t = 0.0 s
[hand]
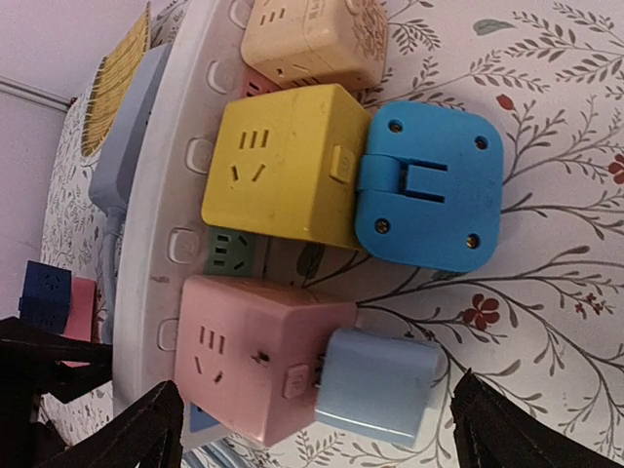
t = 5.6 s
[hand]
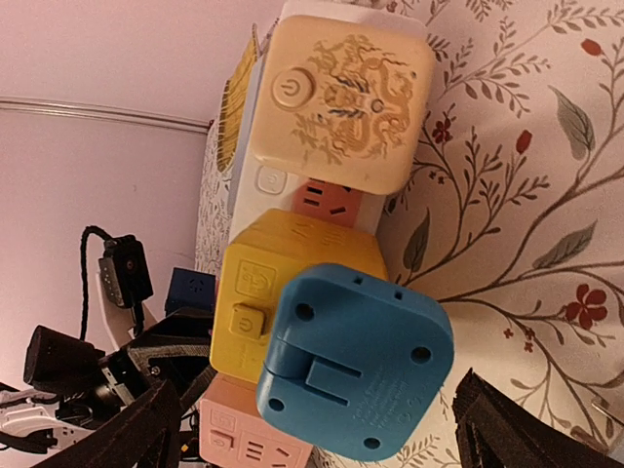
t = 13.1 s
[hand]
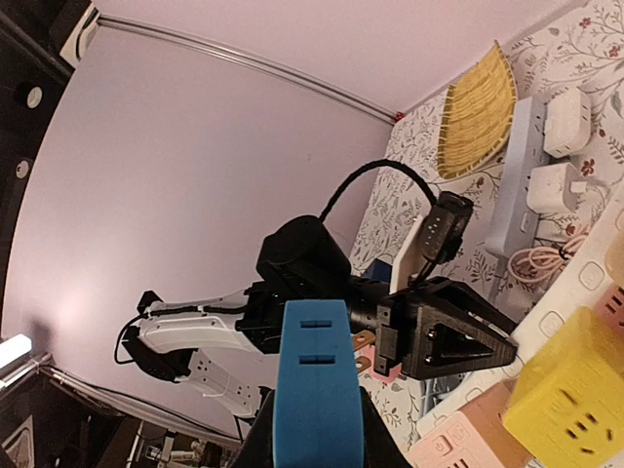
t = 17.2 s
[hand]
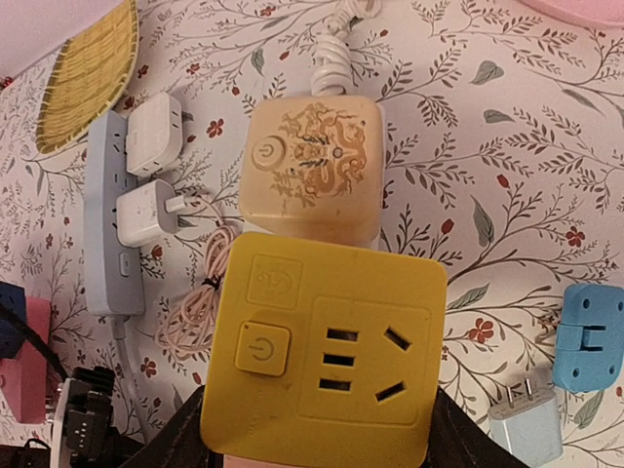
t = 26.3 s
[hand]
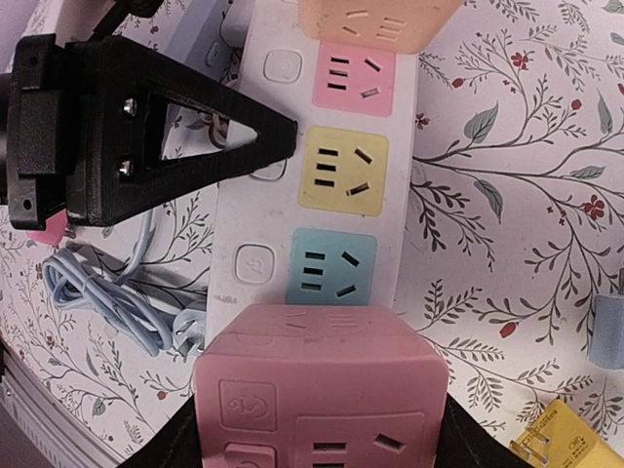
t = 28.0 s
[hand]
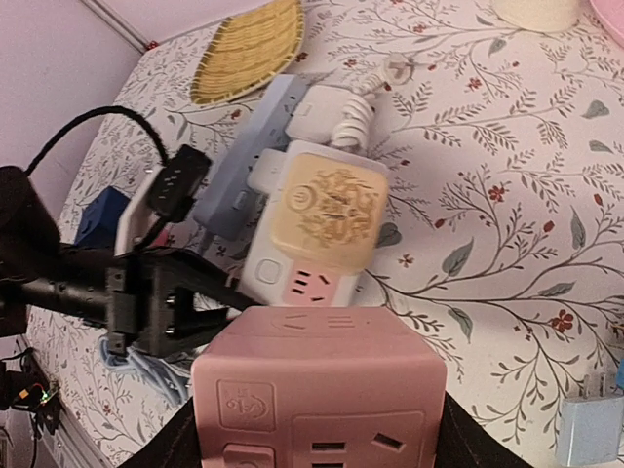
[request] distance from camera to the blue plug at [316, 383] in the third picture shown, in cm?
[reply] 6.1 cm.
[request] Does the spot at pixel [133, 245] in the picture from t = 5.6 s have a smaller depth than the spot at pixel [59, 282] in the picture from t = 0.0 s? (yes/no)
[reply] Yes.
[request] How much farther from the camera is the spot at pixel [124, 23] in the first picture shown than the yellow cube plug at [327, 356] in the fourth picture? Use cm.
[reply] 34.7 cm.
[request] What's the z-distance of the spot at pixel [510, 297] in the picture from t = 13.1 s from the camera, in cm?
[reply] 28.2 cm.
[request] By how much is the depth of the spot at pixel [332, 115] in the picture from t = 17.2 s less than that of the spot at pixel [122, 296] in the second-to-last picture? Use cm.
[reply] 6.5 cm.
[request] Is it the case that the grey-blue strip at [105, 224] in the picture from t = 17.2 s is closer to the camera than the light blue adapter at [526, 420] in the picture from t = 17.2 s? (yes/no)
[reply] No.
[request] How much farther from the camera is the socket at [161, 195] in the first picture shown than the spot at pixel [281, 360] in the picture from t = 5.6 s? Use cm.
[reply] 3.1 cm.
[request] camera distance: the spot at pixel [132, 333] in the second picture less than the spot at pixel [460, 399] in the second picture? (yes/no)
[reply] No.
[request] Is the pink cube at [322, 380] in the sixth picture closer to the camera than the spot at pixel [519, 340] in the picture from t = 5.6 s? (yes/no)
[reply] Yes.
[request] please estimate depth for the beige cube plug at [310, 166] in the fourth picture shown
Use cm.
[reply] 12.6 cm.
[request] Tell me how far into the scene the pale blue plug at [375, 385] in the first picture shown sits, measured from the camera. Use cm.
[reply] 11.1 cm.
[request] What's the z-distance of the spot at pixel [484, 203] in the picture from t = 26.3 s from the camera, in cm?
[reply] 17.4 cm.
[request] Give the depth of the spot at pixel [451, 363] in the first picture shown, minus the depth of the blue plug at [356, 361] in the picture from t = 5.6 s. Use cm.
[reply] 3.8 cm.
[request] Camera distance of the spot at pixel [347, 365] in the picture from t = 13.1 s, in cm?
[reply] 6.5 cm.
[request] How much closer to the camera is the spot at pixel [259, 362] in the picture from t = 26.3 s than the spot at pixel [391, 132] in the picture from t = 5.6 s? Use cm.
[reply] 3.4 cm.
